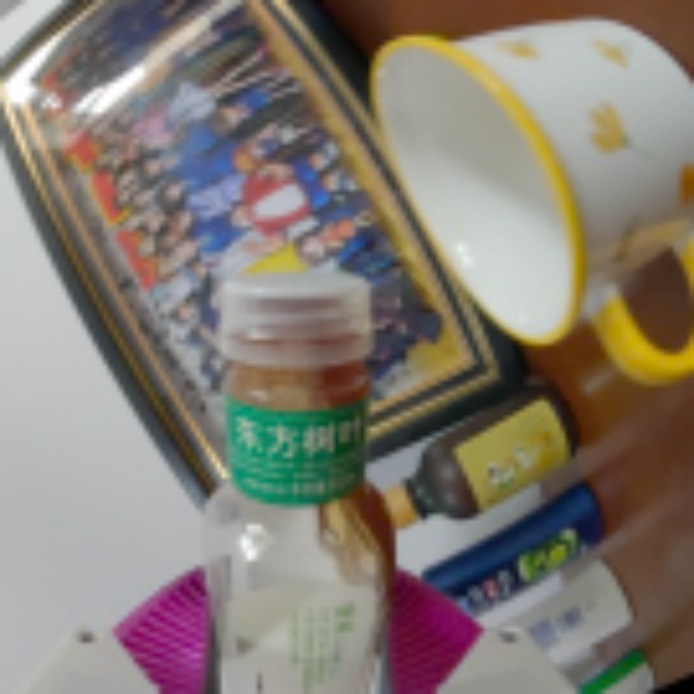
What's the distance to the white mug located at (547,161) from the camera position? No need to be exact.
Approximately 8 cm

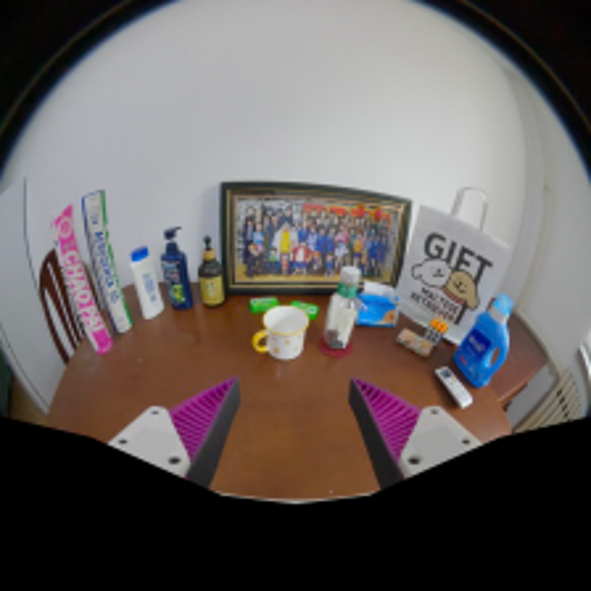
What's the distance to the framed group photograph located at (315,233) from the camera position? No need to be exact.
Approximately 68 cm

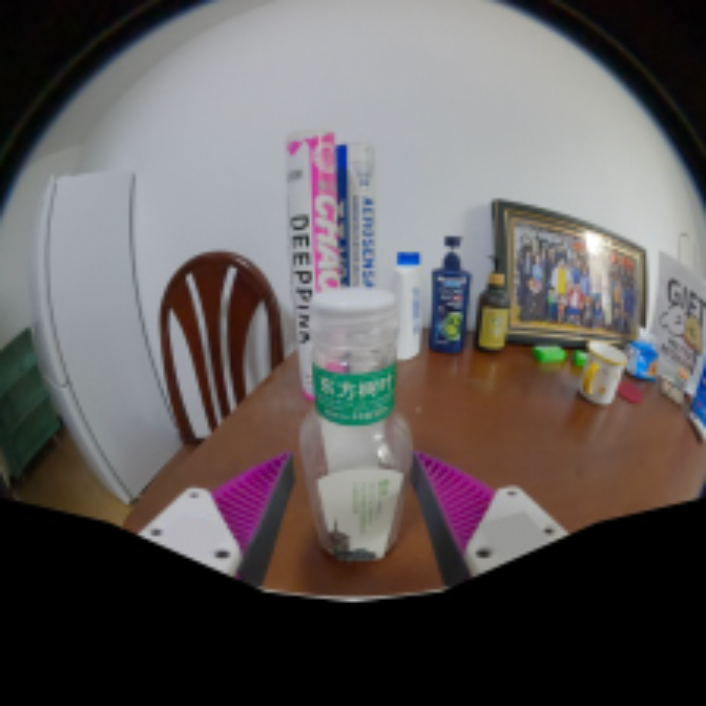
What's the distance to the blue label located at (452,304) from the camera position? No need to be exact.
Approximately 50 cm

